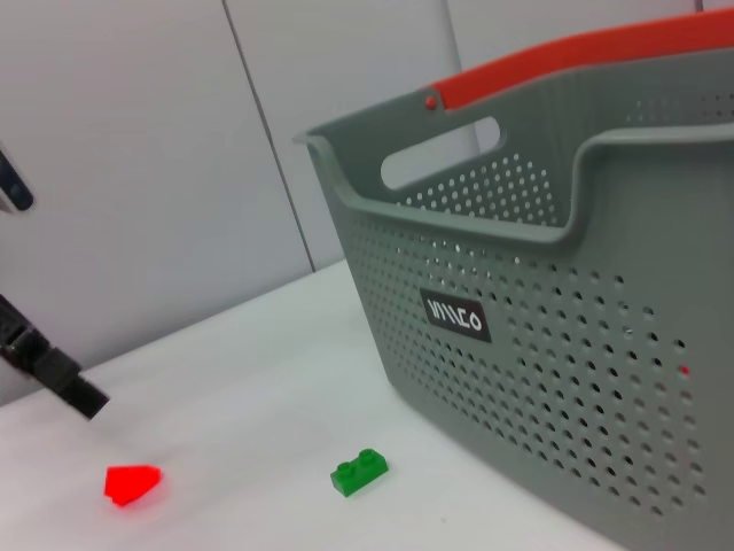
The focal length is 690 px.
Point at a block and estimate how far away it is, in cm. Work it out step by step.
Location: (352, 475)
Edges: (334, 486), (382, 456)
Span in the image = sqrt((382 - 334)^2 + (486 - 456)^2) = 57 px
Actual span ≈ 3.4 cm
Depth = focal length * actual span / span in the image = 690 * 3.4 / 57 = 41.2 cm
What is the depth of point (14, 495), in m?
0.527
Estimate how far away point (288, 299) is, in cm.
76.2
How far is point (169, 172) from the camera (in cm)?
73.9
